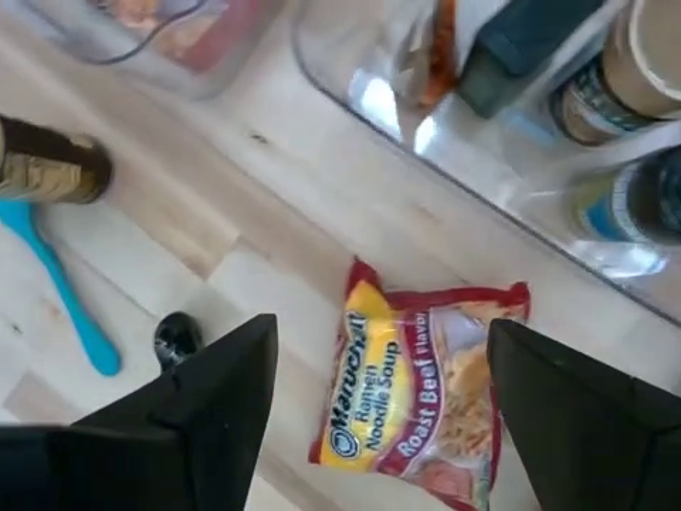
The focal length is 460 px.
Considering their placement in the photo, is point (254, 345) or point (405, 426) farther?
point (405, 426)

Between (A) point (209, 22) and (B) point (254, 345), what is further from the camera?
(A) point (209, 22)

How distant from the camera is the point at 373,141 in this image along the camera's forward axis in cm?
30.7

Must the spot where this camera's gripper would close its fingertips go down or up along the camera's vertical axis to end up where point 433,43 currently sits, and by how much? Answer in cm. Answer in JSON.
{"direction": "up", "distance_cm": 11.4}

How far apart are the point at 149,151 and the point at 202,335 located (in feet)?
0.444

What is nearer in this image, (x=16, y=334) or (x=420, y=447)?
(x=420, y=447)

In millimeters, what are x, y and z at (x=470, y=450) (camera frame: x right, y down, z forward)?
(77, 115, 271)

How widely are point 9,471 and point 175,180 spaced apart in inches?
12.27

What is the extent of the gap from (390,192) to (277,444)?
0.193 meters

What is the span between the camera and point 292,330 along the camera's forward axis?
1.047 ft

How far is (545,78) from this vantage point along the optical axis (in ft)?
0.952

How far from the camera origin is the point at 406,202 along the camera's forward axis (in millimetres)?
306

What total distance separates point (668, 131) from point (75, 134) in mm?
398

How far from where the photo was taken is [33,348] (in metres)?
0.343

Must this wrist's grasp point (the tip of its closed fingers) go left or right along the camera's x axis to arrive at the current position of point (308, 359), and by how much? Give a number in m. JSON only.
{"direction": "left", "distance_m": 0.033}

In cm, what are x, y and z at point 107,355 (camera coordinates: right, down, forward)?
(-16.7, 7.2, 33.0)

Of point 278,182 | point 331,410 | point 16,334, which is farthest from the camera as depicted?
point 16,334

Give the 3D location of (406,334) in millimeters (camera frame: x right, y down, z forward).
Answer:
(37, 45, 261)

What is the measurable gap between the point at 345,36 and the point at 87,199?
0.685 feet

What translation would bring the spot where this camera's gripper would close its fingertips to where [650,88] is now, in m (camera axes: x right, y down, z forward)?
(0.112, -0.085, 0.072)

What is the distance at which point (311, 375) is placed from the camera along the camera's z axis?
1.047 feet

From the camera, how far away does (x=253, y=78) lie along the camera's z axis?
0.315 meters

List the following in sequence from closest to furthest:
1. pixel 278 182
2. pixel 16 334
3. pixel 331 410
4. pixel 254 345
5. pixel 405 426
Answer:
pixel 254 345, pixel 405 426, pixel 331 410, pixel 278 182, pixel 16 334

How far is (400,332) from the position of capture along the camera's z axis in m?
0.262

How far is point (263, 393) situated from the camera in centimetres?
9.3

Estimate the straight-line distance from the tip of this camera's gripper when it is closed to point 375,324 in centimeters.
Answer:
15.8

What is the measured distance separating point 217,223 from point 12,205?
0.148 m
